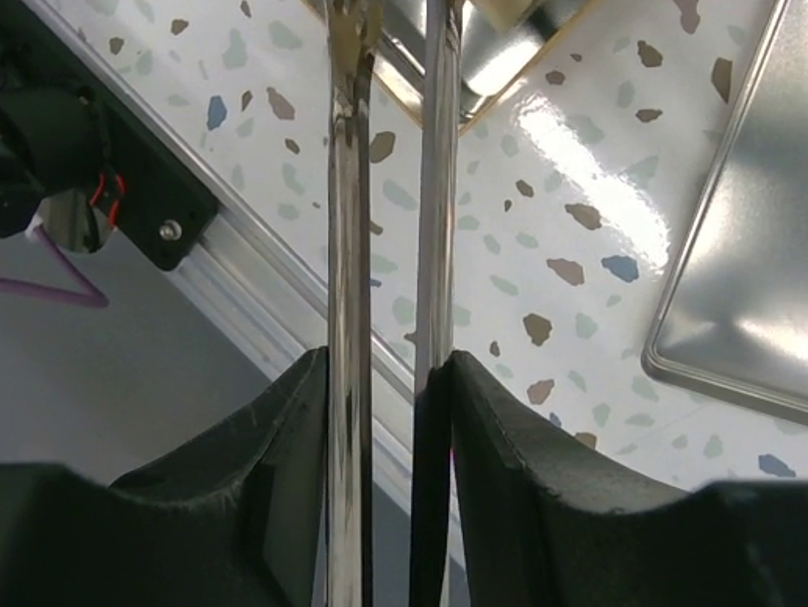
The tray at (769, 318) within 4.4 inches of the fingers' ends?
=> no
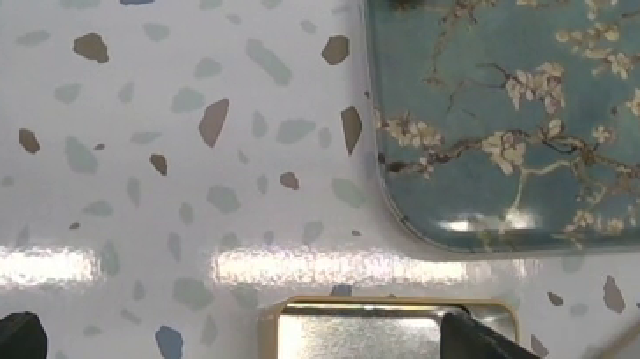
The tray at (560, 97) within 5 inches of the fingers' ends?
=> no
